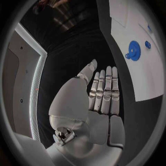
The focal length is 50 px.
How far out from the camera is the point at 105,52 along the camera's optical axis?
0.645m

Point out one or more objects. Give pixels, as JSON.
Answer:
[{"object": "lit white strip", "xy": [36, 86]}, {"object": "grey wall panel", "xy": [15, 79]}]

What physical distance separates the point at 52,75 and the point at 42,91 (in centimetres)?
50.2

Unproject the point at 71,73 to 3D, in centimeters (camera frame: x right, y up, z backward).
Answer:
(-20.5, 13.0, -76.8)

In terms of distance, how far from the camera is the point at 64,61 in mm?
897

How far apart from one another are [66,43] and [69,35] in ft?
0.636

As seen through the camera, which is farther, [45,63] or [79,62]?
[45,63]

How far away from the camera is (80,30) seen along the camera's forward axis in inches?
33.14

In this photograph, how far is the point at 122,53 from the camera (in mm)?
192

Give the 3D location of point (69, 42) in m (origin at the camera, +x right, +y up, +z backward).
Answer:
(-0.339, 0.805, -0.982)

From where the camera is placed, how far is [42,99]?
2.958 feet

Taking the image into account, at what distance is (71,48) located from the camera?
0.910 meters

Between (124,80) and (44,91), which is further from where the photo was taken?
(44,91)

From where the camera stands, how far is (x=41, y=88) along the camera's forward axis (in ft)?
3.319

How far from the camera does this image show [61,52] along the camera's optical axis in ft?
3.323

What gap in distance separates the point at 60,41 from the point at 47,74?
821 millimetres

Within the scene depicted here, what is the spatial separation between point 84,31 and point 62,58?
29.13 inches

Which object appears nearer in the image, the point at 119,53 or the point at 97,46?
the point at 119,53
